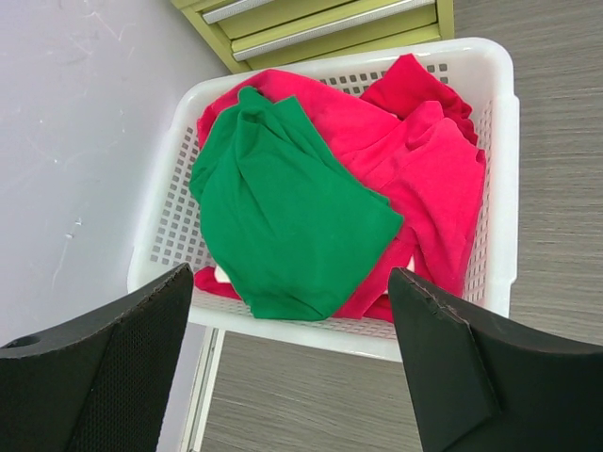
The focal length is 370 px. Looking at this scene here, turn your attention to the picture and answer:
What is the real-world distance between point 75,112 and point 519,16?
0.472m

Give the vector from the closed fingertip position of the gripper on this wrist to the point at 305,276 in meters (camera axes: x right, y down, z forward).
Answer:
(0.006, 0.023, 0.167)

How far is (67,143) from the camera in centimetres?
32.7

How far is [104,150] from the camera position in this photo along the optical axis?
359mm

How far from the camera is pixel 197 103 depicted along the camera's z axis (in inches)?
17.21

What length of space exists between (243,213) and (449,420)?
0.932ft

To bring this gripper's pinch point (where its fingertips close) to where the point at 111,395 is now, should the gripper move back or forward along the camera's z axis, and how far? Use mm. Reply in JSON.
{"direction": "back", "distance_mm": 66}

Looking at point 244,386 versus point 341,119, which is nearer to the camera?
point 341,119

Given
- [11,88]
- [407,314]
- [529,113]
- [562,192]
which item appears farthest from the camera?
[529,113]

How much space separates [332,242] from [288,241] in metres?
0.043

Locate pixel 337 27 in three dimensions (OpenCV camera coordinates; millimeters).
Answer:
(40, -226, 414)

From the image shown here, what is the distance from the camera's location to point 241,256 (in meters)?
0.369

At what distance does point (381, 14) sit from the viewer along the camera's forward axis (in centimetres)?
39.4

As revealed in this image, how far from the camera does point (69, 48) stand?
12.71 inches

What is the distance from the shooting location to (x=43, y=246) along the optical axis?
1.028 ft

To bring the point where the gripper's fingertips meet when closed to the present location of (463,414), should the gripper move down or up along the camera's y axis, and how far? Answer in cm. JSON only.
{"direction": "down", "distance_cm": 2.6}

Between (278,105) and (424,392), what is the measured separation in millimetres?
297

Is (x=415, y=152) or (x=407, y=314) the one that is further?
(x=415, y=152)

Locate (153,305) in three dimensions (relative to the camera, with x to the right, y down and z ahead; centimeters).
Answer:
(-4.3, 2.3, 10.7)

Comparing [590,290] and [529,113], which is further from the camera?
[529,113]

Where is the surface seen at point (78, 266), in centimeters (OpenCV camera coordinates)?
(-20.9, 3.6, 34.3)

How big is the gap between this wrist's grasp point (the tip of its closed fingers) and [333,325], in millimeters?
167

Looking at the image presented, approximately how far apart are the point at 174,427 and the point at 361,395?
0.235m

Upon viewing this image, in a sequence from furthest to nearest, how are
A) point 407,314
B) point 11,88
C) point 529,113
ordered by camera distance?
point 529,113, point 11,88, point 407,314

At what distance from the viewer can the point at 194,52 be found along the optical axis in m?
0.463

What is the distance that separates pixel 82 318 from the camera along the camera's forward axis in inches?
3.61

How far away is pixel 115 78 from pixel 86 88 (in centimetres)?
3.6
